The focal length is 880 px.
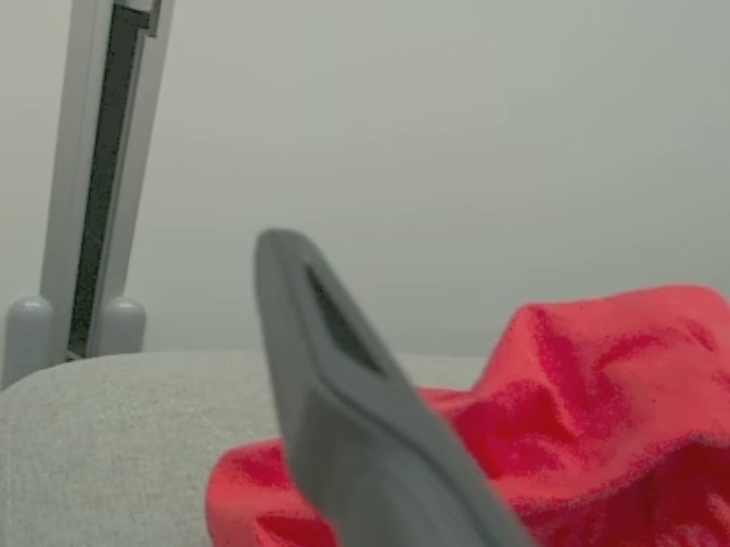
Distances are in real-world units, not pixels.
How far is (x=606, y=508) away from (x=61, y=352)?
0.561m

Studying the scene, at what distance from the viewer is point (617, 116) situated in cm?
87.9

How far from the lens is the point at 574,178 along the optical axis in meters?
0.891

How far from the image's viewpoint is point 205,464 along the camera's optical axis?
0.377m

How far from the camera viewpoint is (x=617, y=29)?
833 mm

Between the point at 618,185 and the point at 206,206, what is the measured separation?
40.8 centimetres

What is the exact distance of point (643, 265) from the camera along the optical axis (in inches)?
38.85

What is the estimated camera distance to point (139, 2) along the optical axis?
622 mm

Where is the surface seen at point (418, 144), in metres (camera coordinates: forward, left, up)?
(0.794, -0.043, 0.112)

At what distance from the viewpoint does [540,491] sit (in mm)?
261

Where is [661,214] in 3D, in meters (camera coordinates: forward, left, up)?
(0.965, -0.277, 0.061)

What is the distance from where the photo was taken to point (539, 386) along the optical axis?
0.279m

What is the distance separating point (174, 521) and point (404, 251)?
0.525 metres

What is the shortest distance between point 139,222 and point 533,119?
1.192 feet

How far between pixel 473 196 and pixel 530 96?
99 mm

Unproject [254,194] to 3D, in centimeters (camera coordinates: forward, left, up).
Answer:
(74.4, 9.2, 6.6)

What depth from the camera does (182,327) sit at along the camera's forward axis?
0.774 m
